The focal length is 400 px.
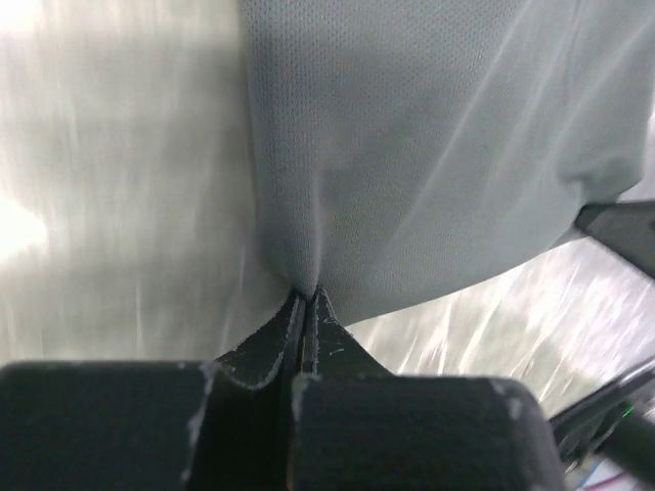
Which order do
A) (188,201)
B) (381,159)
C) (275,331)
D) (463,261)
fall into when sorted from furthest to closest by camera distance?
(463,261) → (381,159) → (188,201) → (275,331)

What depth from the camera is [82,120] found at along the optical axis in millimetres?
100

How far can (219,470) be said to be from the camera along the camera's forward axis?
4.2 cm

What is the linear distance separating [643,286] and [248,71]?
0.390 m

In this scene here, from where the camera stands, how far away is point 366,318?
0.178m

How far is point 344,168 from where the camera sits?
0.141m

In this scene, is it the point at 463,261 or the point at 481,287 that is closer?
the point at 463,261

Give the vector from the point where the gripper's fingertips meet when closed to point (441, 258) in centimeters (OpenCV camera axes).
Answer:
(5.9, -1.3, 3.4)

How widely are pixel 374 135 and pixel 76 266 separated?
0.335 ft

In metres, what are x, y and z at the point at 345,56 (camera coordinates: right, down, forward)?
(0.006, -0.060, 0.125)

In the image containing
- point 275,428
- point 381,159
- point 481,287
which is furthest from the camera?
point 481,287

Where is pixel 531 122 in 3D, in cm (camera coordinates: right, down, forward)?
(9.2, -5.7, 17.8)

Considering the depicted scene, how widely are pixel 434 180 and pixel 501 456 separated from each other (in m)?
0.143

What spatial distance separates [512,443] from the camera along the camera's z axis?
3.0cm

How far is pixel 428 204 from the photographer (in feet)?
0.548

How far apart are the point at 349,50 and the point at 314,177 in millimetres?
41

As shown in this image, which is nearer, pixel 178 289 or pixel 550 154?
pixel 178 289

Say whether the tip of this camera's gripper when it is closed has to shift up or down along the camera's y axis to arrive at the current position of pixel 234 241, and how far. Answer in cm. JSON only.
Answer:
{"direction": "up", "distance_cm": 2.0}

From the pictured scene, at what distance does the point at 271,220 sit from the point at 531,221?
144 mm

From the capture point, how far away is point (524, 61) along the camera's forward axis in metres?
0.161

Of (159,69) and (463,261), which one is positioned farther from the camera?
(463,261)

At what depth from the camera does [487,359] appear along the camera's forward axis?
24.9cm

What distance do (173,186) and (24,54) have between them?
4.4 cm

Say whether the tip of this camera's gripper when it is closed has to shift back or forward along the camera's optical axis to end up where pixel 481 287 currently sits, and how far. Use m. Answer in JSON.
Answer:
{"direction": "forward", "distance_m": 0.068}

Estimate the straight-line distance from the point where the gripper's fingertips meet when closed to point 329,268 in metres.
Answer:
0.013

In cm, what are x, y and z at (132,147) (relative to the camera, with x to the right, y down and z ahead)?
(-5.2, -2.7, 10.7)

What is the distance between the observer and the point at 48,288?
4.28 inches
